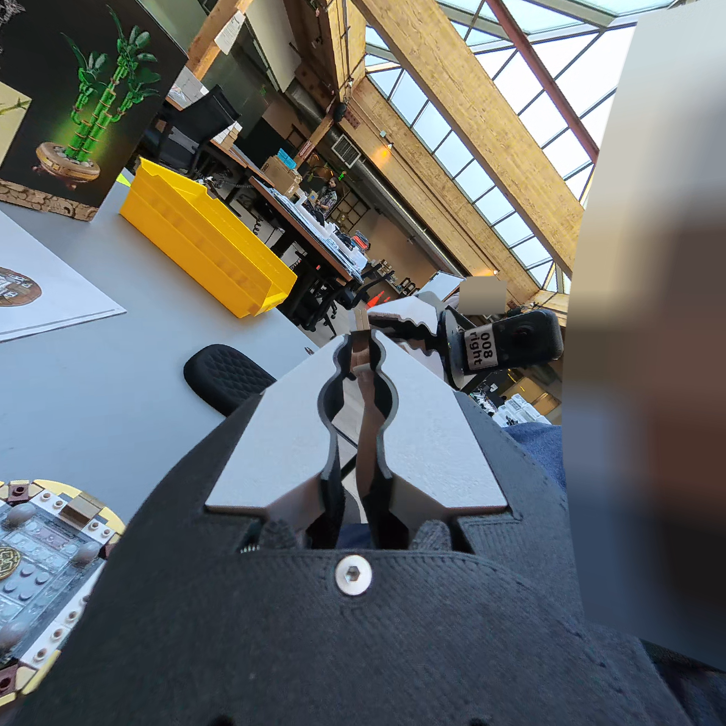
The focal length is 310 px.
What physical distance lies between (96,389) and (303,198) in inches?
78.36

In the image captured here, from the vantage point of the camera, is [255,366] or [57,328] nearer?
[57,328]

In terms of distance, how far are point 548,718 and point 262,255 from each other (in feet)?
2.61

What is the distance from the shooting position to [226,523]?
62mm

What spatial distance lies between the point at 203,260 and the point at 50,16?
301 millimetres

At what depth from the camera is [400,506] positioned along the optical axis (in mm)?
71

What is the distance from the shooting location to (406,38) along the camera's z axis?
3.48 metres

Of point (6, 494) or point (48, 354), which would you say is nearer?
point (6, 494)

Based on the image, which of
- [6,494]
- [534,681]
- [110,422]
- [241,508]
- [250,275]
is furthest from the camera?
[250,275]

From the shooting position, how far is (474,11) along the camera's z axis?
492.3 cm

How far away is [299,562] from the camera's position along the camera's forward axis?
5.2 centimetres

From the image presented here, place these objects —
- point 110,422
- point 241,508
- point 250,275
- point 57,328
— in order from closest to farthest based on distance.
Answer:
point 241,508 < point 110,422 < point 57,328 < point 250,275

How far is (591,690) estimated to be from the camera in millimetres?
39

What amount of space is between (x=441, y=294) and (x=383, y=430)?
3.33 m

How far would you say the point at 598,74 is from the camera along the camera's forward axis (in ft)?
15.68

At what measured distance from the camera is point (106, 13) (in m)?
0.30

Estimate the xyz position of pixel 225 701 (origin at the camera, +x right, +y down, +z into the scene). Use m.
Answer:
(-0.018, 0.043, 0.039)

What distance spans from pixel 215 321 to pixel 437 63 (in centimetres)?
473.2

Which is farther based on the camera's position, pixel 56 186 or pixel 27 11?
pixel 56 186

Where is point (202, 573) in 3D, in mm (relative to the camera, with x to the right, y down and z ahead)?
(-27, 35, 51)

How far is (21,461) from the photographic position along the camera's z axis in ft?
0.66

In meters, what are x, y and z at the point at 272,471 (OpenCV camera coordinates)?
(-0.021, 0.025, 0.072)

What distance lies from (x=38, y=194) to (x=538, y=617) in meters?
0.58
